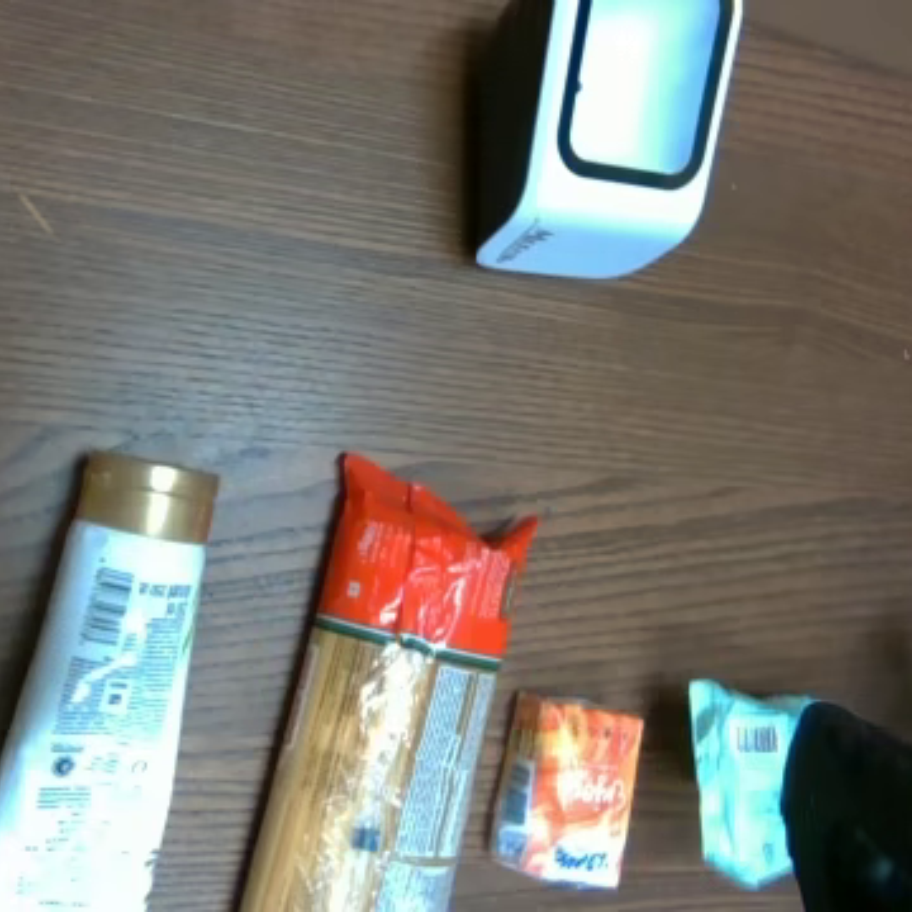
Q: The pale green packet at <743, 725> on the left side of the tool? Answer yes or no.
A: No
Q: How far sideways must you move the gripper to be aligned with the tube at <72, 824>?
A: 3.6 in left
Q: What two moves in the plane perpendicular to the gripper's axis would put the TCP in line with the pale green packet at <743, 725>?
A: 7.3 in right, 7.9 in down
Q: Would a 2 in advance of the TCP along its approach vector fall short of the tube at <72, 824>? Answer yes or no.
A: Yes
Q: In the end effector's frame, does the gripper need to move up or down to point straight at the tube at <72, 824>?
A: Down
